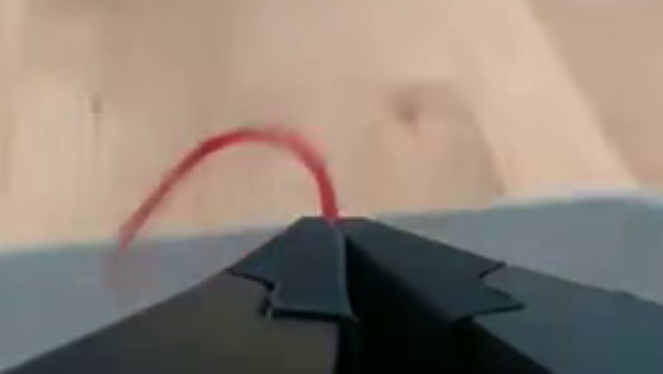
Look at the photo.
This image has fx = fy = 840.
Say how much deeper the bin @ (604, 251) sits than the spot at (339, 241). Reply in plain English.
I'd say 123 millimeters.
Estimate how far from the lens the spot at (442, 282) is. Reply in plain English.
The camera is 81 millimeters from the spot at (442, 282).
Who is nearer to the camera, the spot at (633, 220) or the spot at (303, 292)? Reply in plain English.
It's the spot at (303, 292).
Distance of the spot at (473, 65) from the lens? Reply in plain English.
Looks like 360 millimeters.
